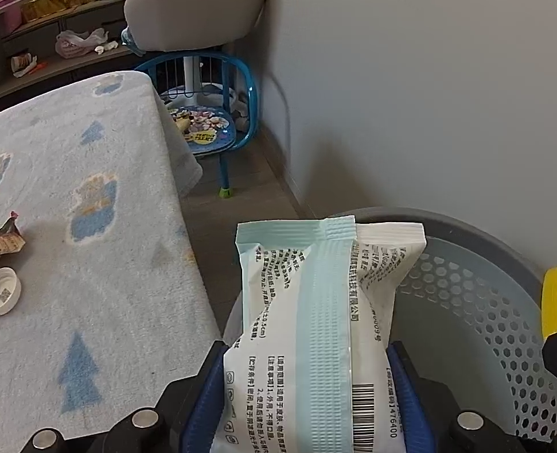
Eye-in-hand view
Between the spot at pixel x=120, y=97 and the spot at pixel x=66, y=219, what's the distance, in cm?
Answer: About 24.5 centimeters.
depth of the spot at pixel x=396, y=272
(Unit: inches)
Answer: 4.7 inches from the camera.
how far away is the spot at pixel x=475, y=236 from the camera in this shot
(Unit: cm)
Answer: 25.5 centimeters or so.
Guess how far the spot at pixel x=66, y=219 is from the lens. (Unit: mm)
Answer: The camera is 281 millimeters from the spot at pixel x=66, y=219.
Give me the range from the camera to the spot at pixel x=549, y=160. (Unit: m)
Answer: The camera is 0.257 meters from the spot at pixel x=549, y=160.
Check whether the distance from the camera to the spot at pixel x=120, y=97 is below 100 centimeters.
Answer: Yes
